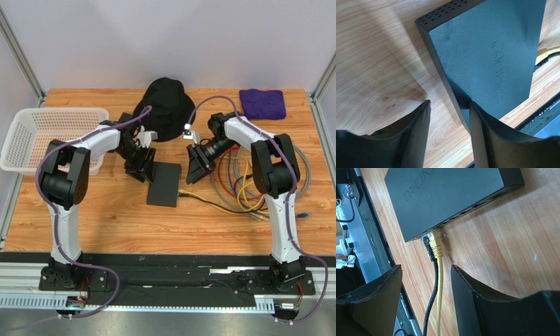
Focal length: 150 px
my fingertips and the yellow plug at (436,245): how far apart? around 35 millimetres
